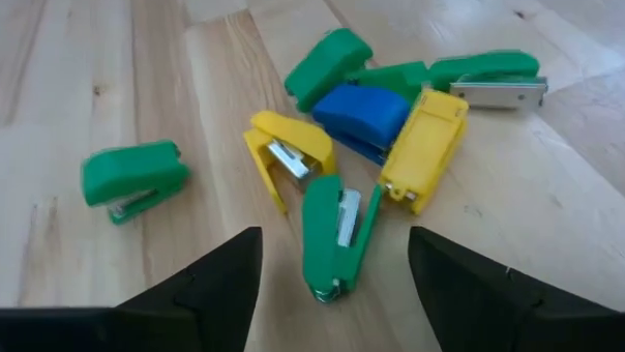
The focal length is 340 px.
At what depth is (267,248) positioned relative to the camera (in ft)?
0.40

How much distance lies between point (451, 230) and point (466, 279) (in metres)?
0.04

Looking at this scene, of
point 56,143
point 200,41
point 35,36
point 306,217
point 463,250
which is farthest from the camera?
point 35,36

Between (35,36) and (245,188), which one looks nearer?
(245,188)

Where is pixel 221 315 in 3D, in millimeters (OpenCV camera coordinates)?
(-19, 29, 68)

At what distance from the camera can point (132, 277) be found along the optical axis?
0.12 m

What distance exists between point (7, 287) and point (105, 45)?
16.2 centimetres

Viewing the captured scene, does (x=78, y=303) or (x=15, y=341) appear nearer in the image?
(x=15, y=341)

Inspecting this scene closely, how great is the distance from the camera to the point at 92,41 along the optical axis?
227 millimetres

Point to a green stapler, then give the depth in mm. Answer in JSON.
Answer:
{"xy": [330, 236], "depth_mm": 102}

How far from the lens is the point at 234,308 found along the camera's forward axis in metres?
0.08

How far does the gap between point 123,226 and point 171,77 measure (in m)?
0.09

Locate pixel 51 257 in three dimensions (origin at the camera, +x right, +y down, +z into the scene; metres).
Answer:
(-0.109, 0.034, 0.136)

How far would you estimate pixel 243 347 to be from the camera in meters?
0.09

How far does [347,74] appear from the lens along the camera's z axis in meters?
0.14

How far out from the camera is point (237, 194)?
137 millimetres

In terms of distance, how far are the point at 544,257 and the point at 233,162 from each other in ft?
0.39

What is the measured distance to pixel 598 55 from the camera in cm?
14.4
